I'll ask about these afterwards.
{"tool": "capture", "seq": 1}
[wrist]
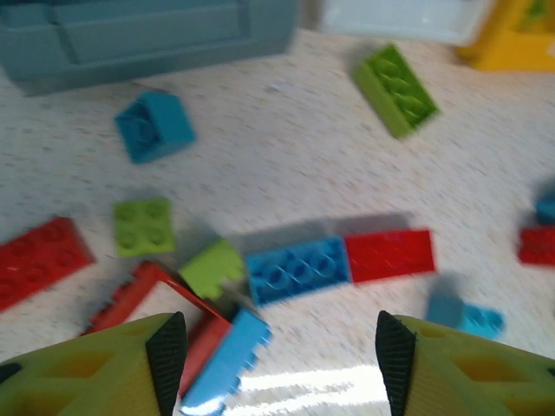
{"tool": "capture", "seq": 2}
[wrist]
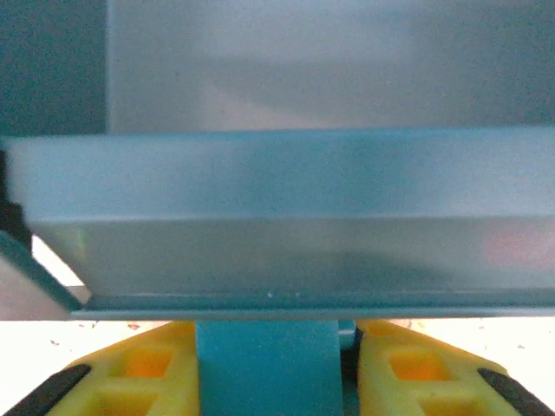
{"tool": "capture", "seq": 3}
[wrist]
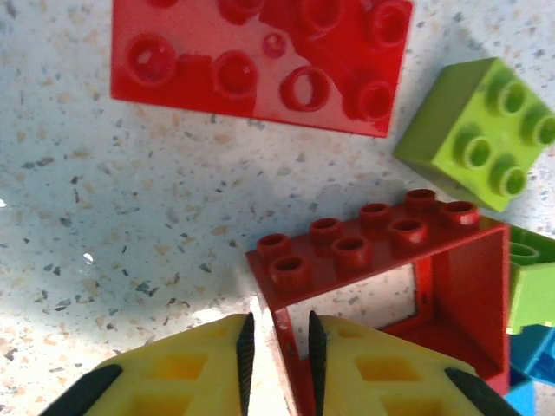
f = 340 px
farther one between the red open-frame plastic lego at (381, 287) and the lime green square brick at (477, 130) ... the red open-frame plastic lego
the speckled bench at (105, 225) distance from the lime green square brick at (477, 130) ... 10.2 cm
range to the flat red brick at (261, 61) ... 7.0 cm
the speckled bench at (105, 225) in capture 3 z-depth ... 8.9 cm
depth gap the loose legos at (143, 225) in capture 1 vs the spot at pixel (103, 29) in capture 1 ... 3.2 cm
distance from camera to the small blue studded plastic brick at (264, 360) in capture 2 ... 6.5 cm
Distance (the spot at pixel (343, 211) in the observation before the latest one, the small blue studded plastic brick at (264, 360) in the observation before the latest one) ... 4.1 cm
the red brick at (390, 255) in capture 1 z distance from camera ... 22.7 cm
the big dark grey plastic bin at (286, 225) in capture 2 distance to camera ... 4.0 cm
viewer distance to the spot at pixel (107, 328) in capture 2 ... 9.7 cm
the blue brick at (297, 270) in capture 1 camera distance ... 21.4 cm
